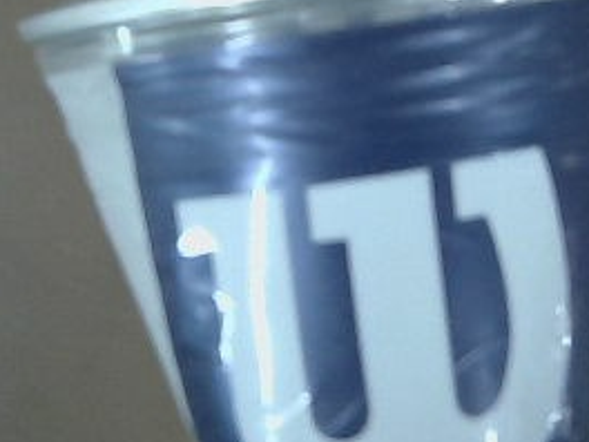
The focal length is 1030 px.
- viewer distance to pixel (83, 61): 0.181 metres
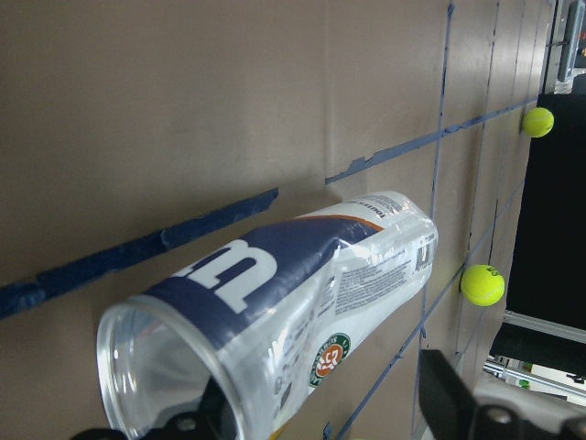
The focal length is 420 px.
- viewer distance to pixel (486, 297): 0.675 metres
